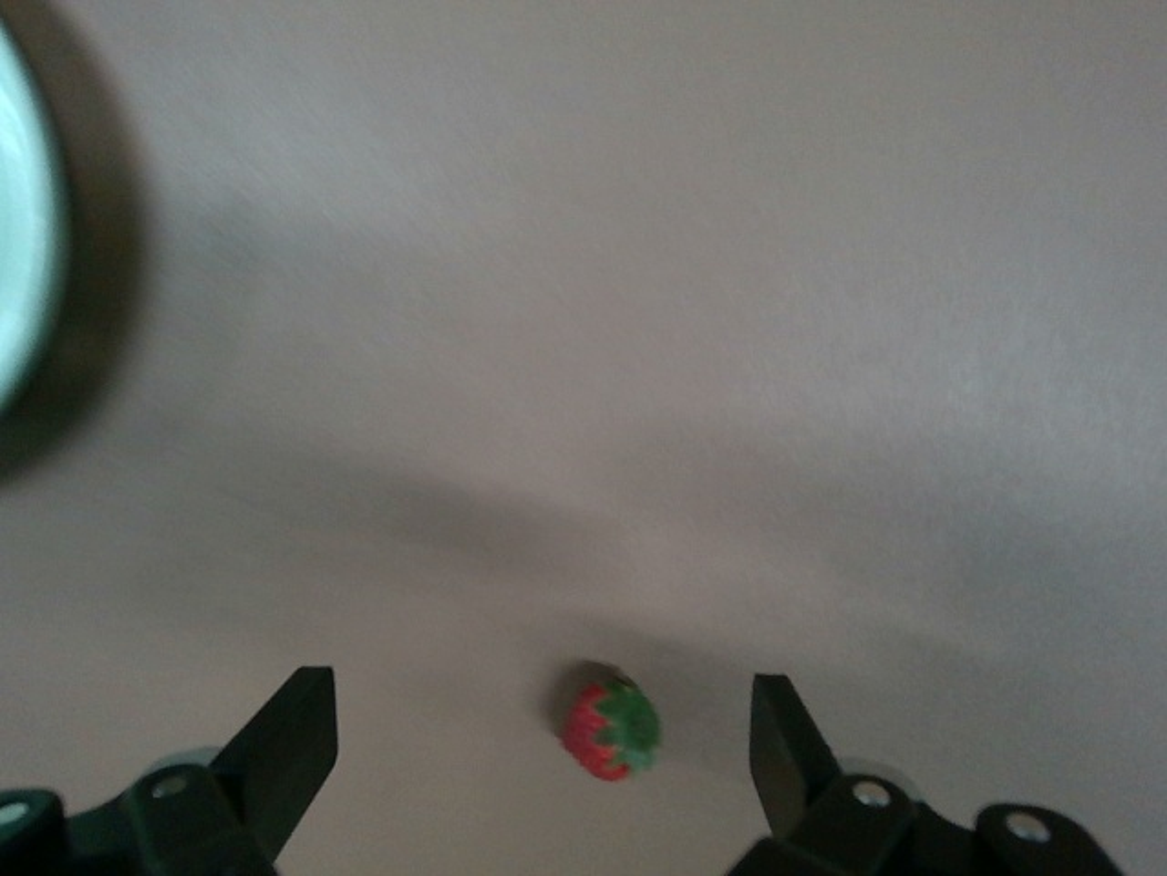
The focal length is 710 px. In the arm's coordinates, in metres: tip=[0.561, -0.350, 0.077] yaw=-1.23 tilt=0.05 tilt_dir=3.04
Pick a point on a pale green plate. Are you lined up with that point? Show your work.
Pale green plate: at (33, 229)
Going straight down, the gripper lands at: (564, 597)
Error right in the picture ≈ -0.157 m
Error up in the picture ≈ 0.123 m
Picture right, in the arm's axes = (cos(yaw), sin(yaw)) = (cos(-1.23), sin(-1.23)) = (0.334, -0.942)
Picture up, in the arm's axes = (-sin(yaw), cos(yaw)) = (0.942, 0.334)
Move = error right * picture right + error up * picture up = -0.157 * (0.334, -0.942) + 0.123 * (0.942, 0.334) = (0.063, 0.189) m
Goal = tip + move = (0.561, -0.350) + (0.063, 0.189) = (0.624, -0.161) m
Length of the move = sqrt(0.063^2 + 0.189^2) = 0.199 m
Lined up (within 0.02 m)? 0.199 >= 0.02, so no
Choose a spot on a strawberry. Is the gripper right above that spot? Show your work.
Strawberry: at (613, 725)
Going straight down, the gripper lands at: (564, 597)
Error right in the picture ≈ 0.017 m
Error up in the picture ≈ -0.037 m
Picture right, in the arm's axes = (cos(yaw), sin(yaw)) = (cos(-1.23), sin(-1.23)) = (0.334, -0.942)
Picture up, in the arm's axes = (-sin(yaw), cos(yaw)) = (0.942, 0.334)
Move = error right * picture right + error up * picture up = 0.017 * (0.334, -0.942) + (-0.037) * (0.942, 0.334) = (-0.029, -0.028) m
Goal = tip + move = (0.561, -0.350) + (-0.029, -0.028) = (0.532, -0.378) m
Length of the move = sqrt((-0.029)^2 + (-0.028)^2) = 0.040 m
Lined up (within 0.02 m)? 0.040 >= 0.02, so no
